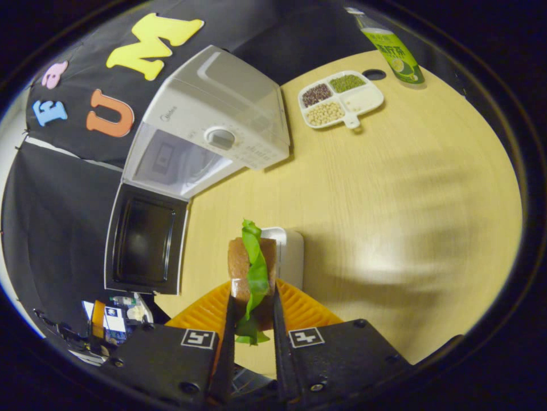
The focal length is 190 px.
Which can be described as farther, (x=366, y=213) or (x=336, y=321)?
(x=366, y=213)

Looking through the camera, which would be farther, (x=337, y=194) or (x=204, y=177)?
(x=204, y=177)

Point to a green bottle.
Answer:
(390, 48)

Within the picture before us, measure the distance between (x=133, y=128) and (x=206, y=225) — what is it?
0.749m

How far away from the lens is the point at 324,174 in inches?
10.13

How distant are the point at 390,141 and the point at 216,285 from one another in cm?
43.6

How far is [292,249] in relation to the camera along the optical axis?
0.212m

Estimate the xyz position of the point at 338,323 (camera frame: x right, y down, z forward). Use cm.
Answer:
(3.6, 6.5, 6.9)

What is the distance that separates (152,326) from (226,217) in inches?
13.72

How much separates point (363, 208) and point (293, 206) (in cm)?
11.0

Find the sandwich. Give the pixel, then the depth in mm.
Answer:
(252, 274), 116 mm

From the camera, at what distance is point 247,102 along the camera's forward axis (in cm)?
24.3

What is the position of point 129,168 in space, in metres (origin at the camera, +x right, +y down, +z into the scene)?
(-0.355, -0.110, 0.347)

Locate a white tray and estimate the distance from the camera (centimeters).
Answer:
(289, 257), 20.7 centimeters

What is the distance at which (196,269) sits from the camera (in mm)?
430

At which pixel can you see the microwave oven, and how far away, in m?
(216, 131), 0.226 m

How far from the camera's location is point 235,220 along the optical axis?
1.221ft

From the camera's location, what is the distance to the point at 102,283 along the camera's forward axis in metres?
0.692

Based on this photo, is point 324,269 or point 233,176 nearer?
point 324,269

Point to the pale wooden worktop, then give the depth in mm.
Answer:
(393, 188), 183 mm

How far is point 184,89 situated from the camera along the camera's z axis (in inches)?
6.23

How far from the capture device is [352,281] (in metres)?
0.183
